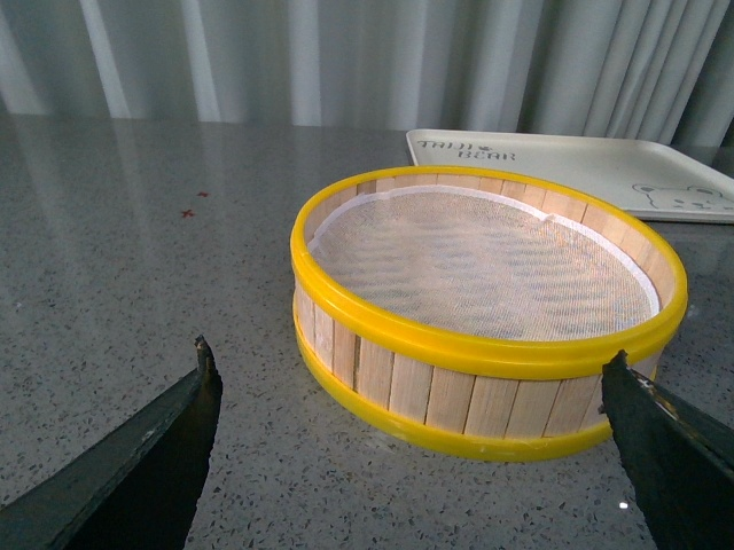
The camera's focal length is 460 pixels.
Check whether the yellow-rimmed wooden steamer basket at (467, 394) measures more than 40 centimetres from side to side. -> no
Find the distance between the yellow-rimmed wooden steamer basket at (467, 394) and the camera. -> 18.9 centimetres
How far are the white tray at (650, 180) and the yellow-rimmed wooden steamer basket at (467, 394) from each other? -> 52.5 centimetres
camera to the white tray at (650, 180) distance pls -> 57.1 centimetres
